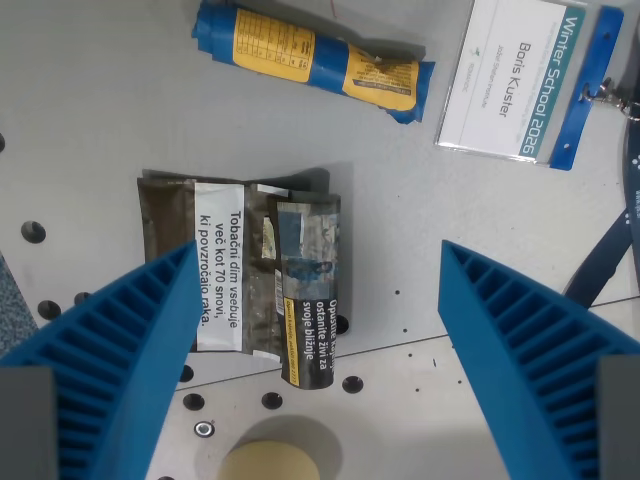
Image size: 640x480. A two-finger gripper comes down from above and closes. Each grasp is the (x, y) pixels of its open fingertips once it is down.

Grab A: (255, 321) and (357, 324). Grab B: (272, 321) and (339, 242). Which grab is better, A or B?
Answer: A

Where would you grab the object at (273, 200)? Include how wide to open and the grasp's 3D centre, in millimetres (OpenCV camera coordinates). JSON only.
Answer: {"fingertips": [[258, 280], [350, 283]], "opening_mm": 70, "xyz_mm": [-14, 27, 461]}

